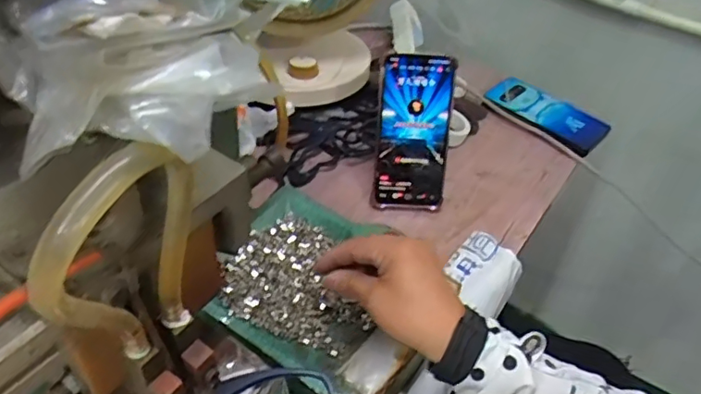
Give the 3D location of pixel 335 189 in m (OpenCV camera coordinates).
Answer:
(-0.018, -0.009, 0.663)

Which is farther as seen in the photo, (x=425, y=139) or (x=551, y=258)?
(x=551, y=258)

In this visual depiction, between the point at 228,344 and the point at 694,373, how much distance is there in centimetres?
115.9

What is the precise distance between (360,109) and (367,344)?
37.5 centimetres

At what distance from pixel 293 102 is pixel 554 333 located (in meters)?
0.96

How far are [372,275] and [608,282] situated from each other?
2.948 ft

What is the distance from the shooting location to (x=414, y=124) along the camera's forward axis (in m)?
0.61

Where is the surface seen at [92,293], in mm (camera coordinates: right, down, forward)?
(-87, 33, 193)

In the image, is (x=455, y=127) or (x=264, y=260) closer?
(x=264, y=260)

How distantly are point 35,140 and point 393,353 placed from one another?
344 millimetres

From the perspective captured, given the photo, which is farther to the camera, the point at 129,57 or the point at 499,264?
the point at 499,264

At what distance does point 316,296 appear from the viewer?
1.549 ft

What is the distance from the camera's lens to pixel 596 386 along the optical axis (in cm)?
37.9

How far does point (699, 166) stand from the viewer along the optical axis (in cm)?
87.0

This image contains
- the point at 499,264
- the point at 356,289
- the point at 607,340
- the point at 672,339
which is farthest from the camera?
the point at 607,340

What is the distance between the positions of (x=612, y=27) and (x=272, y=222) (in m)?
0.73

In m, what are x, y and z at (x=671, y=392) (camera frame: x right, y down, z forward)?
(0.726, 0.442, 1.287)

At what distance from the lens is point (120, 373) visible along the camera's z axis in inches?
8.98

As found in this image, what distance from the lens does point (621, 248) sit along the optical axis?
1.07m

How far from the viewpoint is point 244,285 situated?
0.47 meters

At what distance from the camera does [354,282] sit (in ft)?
1.37

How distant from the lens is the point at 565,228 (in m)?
1.07

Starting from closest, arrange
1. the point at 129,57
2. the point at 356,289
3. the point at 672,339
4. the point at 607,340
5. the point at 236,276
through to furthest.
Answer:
the point at 129,57, the point at 356,289, the point at 236,276, the point at 672,339, the point at 607,340
